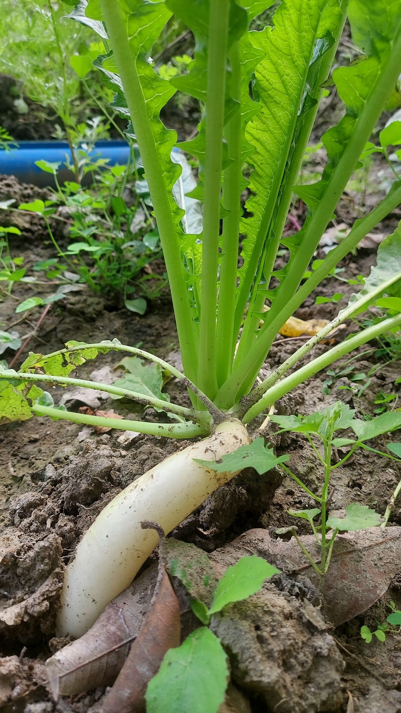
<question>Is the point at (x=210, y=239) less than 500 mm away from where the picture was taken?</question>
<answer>Yep</answer>
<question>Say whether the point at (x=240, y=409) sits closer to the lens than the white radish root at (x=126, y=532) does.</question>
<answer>Nope</answer>
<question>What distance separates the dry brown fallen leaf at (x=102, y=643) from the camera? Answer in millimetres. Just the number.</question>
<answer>273</answer>
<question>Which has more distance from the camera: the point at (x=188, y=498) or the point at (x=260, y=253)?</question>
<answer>point at (x=260, y=253)</answer>
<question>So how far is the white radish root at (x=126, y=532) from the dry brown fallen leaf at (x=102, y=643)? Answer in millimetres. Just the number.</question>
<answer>56</answer>
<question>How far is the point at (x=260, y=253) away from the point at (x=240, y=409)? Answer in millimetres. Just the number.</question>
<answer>115</answer>
